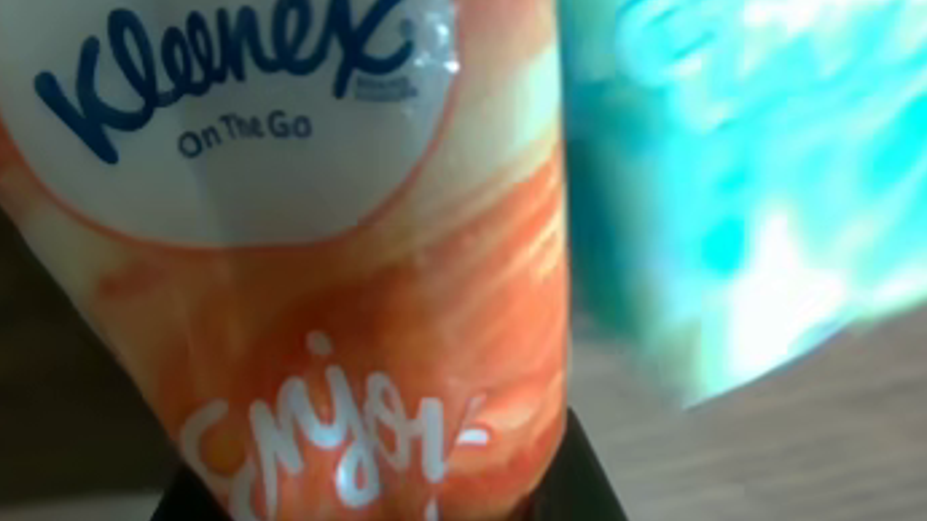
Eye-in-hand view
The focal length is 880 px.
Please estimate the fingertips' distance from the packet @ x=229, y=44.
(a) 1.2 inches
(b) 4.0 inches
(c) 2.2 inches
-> c
